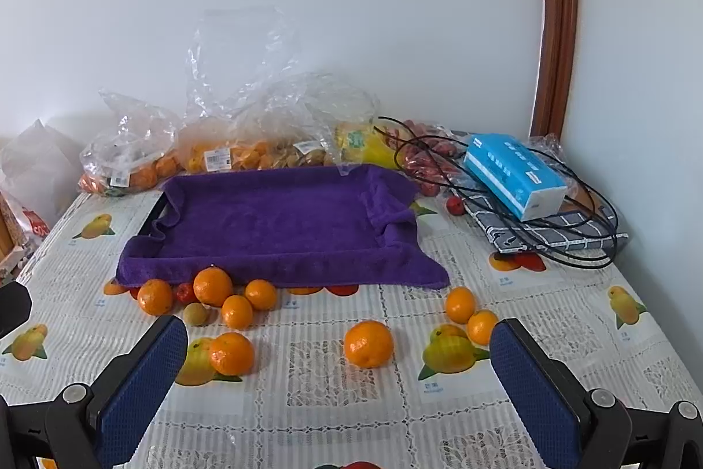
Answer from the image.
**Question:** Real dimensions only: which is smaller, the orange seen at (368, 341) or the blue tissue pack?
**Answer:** The orange.

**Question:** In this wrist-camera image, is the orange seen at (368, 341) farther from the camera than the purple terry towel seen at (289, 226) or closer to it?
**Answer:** Closer.

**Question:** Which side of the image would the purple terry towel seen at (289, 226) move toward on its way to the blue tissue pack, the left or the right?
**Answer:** Right.

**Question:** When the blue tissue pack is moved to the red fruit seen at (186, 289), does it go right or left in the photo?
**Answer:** Left.

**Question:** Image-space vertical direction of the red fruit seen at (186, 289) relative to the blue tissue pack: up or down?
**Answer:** Down.

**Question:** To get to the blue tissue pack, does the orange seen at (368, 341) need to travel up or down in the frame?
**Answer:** Up.

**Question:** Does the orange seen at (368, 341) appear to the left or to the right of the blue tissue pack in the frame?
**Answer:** Left.

